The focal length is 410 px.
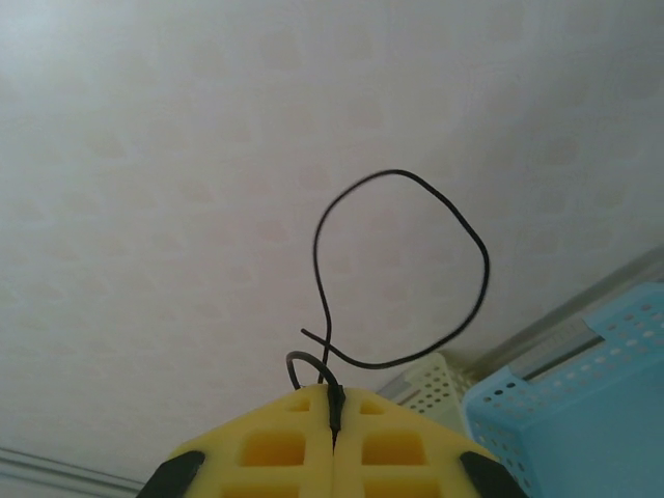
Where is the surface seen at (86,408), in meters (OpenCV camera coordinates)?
(-0.337, 0.214, 0.557)

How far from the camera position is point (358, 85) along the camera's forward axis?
275mm

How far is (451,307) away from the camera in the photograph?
42.6 cm

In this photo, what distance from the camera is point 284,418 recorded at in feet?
0.246

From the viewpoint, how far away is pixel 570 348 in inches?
14.04

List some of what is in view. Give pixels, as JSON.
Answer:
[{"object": "black cable", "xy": [415, 270]}]

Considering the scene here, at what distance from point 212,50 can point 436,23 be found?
14.1 centimetres

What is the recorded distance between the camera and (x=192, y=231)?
35.2 centimetres

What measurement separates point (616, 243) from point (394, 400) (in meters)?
0.310

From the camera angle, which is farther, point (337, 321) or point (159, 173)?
point (337, 321)

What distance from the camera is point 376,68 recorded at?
0.269 m

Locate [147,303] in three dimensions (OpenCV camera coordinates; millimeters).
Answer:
(-186, 52, 412)

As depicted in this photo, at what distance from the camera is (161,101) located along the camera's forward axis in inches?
10.95

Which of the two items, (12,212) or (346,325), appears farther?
(346,325)

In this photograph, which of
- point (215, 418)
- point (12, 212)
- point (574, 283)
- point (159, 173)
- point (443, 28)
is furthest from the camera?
point (215, 418)

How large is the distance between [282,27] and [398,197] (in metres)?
0.152

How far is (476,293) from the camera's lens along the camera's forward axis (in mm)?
412

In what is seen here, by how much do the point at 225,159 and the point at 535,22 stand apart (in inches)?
8.92
